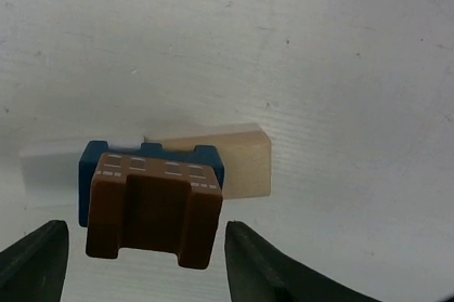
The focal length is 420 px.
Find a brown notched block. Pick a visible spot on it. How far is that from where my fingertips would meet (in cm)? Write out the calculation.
Where the fingertips would meet: at (141, 248), depth ≈ 14.8 cm
Brown notched block: at (154, 205), depth ≈ 14.6 cm
Forward = object depth - fingertip depth = 14.6 - 14.8 = -0.2 cm
Right of the fingertips ≈ 0.5 cm
Down from the fingertips ≈ -1.5 cm
Distance = sqrt(forward^2 + right^2 + down^2) = sqrt((-0.2)^2 + 0.5^2 + (-1.5)^2) = 1.6 cm
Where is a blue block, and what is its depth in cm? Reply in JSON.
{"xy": [205, 154], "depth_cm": 18.9}
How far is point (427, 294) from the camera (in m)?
0.260
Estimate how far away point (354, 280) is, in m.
0.255
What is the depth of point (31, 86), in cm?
20.7
